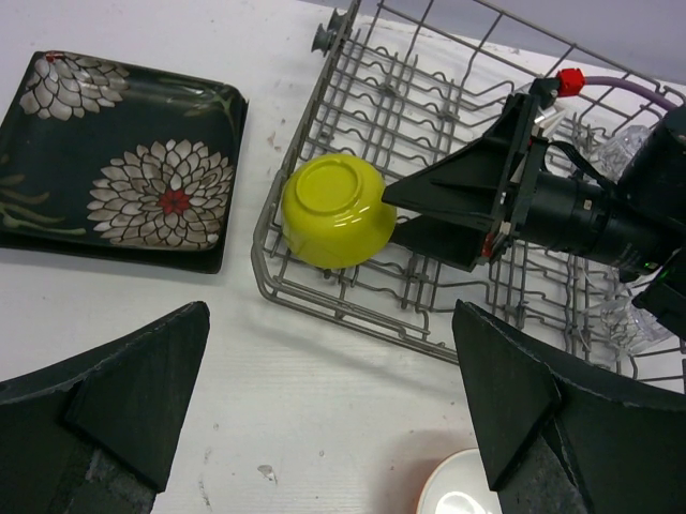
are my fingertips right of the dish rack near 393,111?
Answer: No.
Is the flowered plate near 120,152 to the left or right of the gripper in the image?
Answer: Left.
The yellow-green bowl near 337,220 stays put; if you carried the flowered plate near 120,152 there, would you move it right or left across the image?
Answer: Right.
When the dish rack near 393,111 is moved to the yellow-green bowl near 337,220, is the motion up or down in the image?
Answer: Down.
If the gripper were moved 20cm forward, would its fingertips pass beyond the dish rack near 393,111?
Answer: No.
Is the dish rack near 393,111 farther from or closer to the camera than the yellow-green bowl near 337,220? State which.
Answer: Farther.
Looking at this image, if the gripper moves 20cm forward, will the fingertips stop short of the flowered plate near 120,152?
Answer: Yes.
